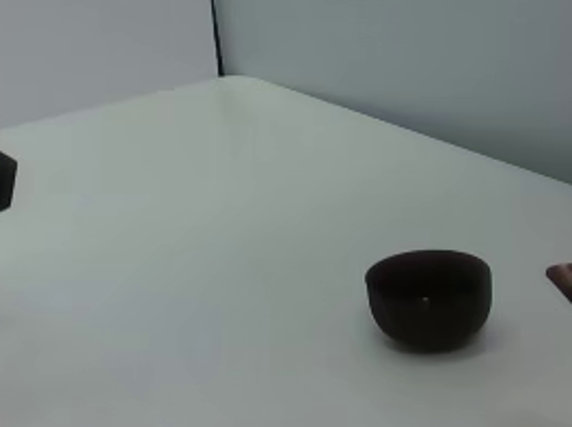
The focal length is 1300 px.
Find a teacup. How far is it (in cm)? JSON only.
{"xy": [430, 296], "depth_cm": 53.0}
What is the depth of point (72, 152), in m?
0.853
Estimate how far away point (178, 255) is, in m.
0.659
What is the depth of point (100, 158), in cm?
83.1
